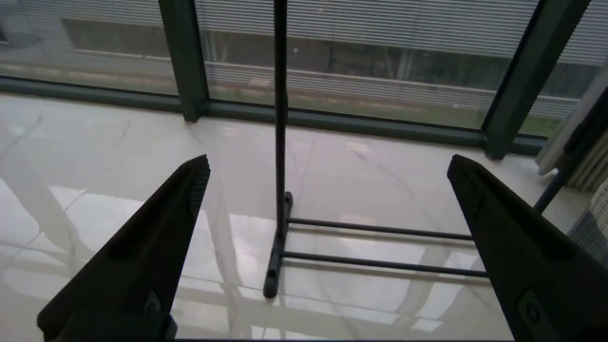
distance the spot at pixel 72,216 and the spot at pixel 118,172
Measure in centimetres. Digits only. 23.8
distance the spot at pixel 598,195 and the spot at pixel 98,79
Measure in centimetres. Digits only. 211.9
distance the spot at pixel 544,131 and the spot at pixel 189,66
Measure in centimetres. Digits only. 171.6
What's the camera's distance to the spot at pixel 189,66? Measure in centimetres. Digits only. 142.2
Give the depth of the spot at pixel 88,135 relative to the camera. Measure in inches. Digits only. 55.2
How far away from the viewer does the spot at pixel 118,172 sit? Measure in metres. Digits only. 1.223
